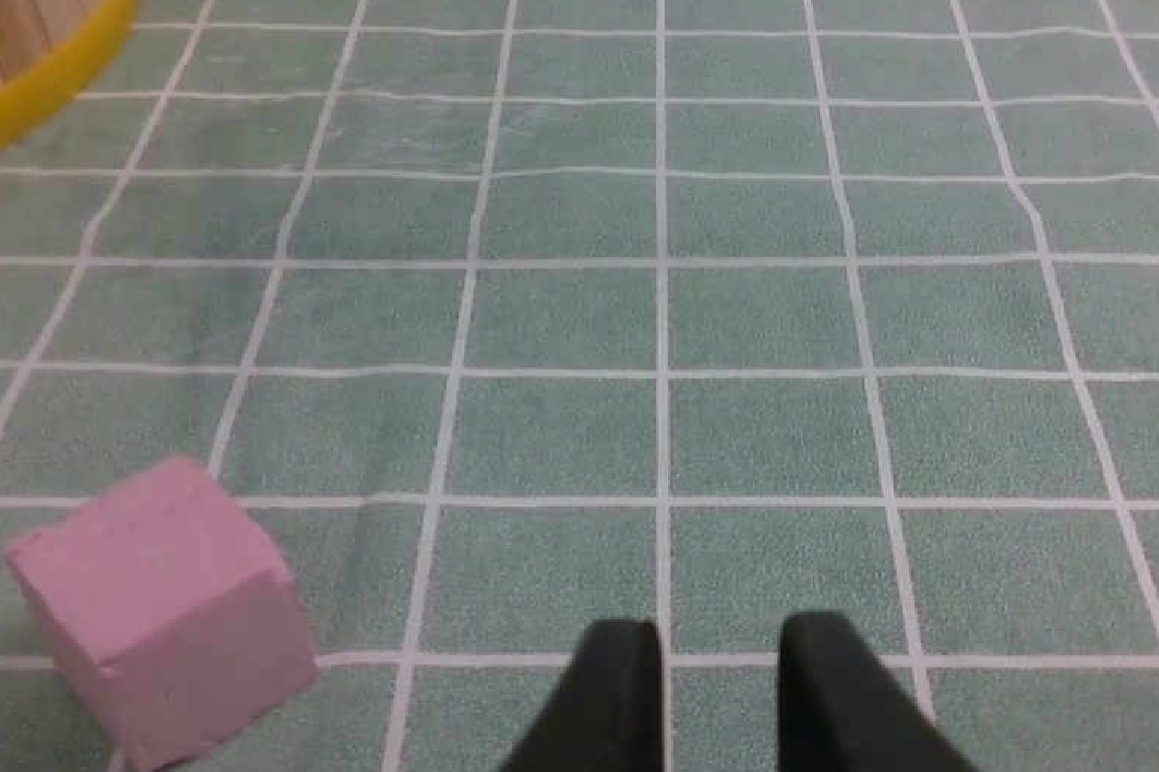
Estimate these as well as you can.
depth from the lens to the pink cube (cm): 19.7
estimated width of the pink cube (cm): 3.7
